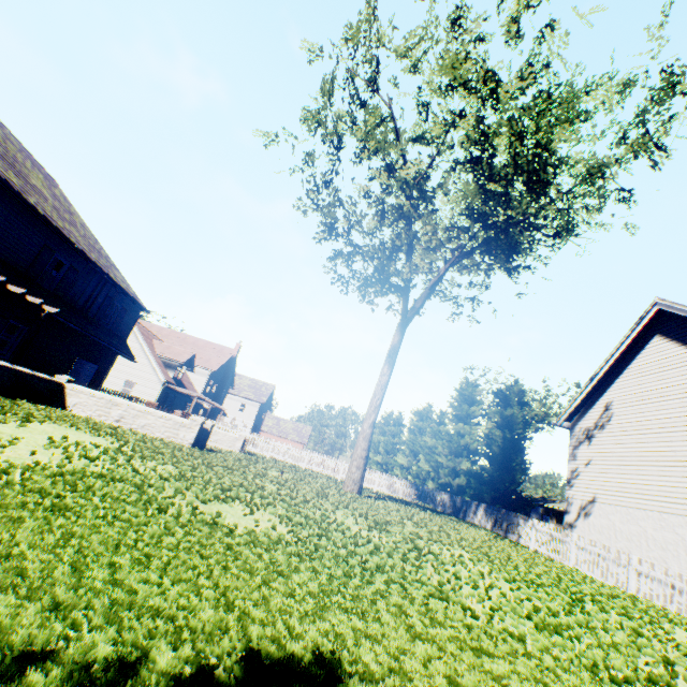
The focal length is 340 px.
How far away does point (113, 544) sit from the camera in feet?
11.4

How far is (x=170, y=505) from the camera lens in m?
5.10

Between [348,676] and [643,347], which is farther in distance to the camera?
[643,347]

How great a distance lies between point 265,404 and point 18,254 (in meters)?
51.0

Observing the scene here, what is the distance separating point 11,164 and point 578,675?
22430 mm

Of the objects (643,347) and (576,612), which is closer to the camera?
(576,612)

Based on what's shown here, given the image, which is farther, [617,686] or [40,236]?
[40,236]

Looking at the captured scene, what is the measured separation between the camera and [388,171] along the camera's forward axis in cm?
1783

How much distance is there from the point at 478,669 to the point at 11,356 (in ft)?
66.9

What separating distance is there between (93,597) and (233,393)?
5816 cm

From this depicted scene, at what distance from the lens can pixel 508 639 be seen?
4.04 metres

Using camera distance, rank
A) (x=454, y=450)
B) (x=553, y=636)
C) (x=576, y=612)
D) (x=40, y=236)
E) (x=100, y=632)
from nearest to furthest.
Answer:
(x=100, y=632) < (x=553, y=636) < (x=576, y=612) < (x=40, y=236) < (x=454, y=450)

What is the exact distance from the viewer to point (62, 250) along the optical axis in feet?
53.6

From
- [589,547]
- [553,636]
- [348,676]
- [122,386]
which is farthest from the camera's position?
[122,386]

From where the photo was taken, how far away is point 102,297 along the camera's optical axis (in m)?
19.8

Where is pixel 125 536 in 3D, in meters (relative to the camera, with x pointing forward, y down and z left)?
(3.76, 2.11, 2.39)

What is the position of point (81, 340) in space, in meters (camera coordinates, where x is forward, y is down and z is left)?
(19.19, -0.15, 14.66)

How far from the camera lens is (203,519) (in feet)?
15.4

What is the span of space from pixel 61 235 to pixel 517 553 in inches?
867

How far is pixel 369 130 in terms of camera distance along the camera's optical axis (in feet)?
51.8

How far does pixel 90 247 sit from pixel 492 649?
23462 millimetres

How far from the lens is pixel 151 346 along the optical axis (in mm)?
31797

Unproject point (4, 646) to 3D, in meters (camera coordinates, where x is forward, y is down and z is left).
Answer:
(2.12, 1.87, 2.09)
